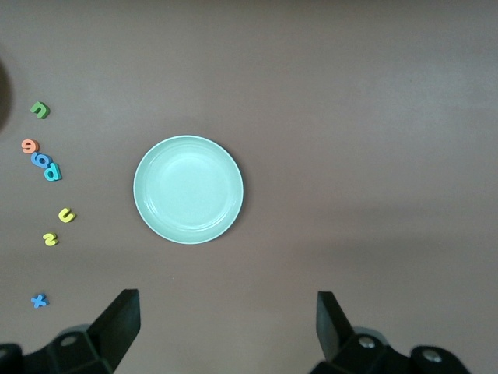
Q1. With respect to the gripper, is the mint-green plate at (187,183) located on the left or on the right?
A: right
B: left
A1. B

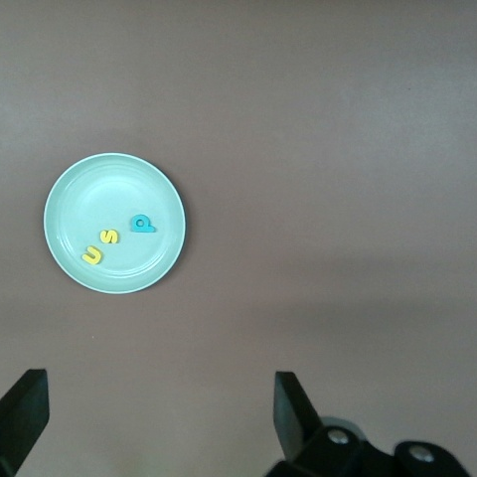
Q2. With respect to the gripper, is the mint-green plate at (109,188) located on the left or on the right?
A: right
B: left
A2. B

